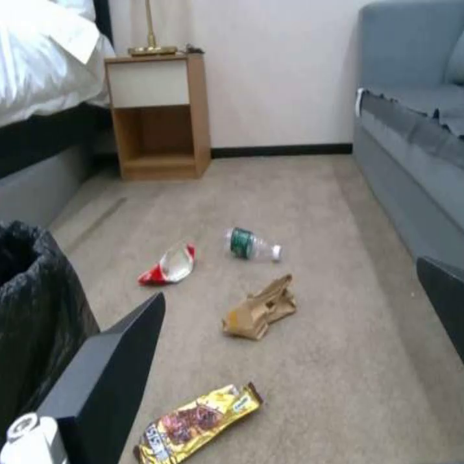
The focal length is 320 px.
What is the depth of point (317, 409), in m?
0.54
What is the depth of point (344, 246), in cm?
97.6
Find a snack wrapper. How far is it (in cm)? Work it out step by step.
Pixel: (195, 424)
Edges: (183, 406), (207, 443)
Size in the image = √((207 − 183)² + (443 − 406)²) = 44 px
Actual size ≈ 6.7 cm
Distance from the camera = focal length × actual size ÷ size in the image = 320 × 6.7 ÷ 44 = 48.7 cm
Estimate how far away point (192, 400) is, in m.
0.56
